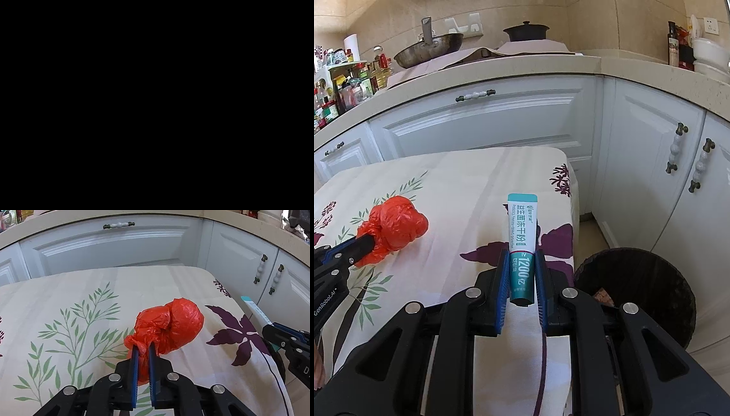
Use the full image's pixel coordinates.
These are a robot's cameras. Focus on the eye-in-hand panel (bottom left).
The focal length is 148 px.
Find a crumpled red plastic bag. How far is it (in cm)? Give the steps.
Position in the image: (166, 328)
Opposite edges: (138, 314), (173, 350)
Apparent size = √((173 - 138)² + (350 - 314)²) = 50 px
Physical size ≈ 4.6 cm
Depth = focal length × physical size / apparent size = 148 × 4.6 / 50 = 13.6 cm
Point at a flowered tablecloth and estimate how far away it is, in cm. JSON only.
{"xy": [50, 305], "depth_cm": 24.1}
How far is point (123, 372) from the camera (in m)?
0.09
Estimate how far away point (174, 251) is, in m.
0.65
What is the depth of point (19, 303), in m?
0.25
